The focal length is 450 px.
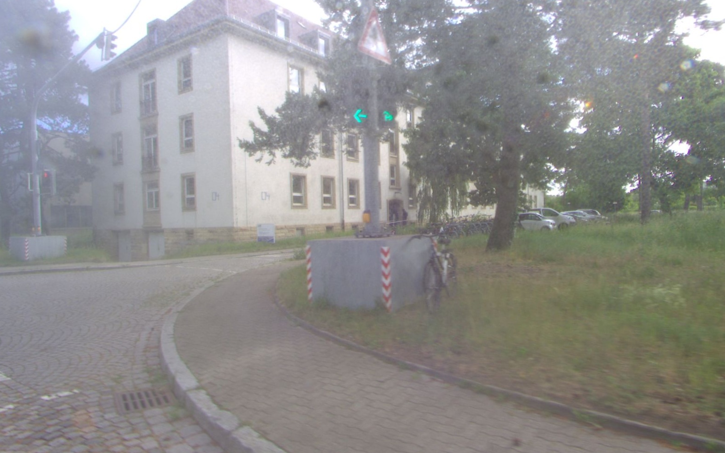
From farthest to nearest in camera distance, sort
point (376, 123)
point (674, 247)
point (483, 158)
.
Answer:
point (483, 158) → point (674, 247) → point (376, 123)

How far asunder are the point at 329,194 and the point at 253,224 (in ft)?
27.1

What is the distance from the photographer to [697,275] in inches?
318

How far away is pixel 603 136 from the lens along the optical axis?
4775cm

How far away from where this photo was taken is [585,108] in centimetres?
645

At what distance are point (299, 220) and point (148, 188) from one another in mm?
10711

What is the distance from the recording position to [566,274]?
8.63 m

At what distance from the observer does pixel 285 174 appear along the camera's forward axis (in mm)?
28833

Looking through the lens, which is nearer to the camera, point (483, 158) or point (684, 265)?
point (684, 265)

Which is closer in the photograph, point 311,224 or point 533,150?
point 533,150

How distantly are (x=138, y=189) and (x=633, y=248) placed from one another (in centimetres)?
3048

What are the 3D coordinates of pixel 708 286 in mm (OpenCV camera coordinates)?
(5380, 900, 6897)

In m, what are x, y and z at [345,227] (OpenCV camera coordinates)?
(-1.23, 0.09, 33.72)

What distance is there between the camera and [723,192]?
35.9 m

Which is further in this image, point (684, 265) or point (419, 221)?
point (419, 221)

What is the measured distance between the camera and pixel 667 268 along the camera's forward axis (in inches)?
377

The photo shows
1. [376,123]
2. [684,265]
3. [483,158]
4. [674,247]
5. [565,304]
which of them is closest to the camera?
[565,304]

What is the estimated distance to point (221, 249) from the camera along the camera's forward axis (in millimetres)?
21697

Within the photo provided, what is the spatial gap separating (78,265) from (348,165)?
67.0 feet

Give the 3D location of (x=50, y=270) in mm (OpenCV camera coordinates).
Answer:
(-10922, 1471, 16245)

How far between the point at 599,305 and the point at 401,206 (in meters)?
35.0

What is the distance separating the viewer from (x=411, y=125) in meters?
12.9

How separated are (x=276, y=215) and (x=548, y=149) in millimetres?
20509
